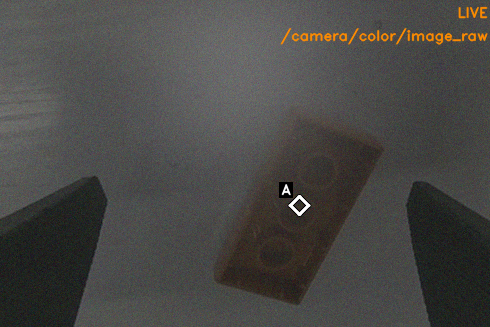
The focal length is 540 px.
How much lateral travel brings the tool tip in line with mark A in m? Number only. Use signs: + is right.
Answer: 0.014
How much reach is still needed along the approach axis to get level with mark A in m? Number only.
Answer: 0.011
